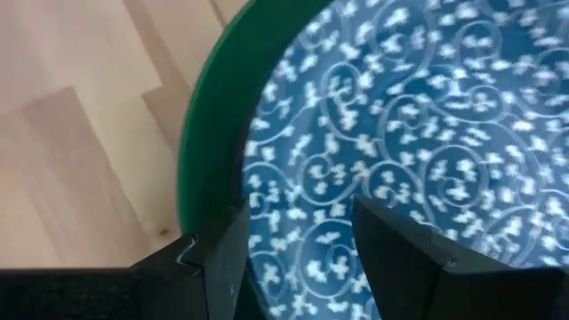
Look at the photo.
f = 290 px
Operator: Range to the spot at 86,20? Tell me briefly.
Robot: About 15.4cm from the camera.
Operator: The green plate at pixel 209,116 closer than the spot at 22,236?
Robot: yes
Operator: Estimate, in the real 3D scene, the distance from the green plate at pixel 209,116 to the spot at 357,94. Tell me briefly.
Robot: ~6.8cm
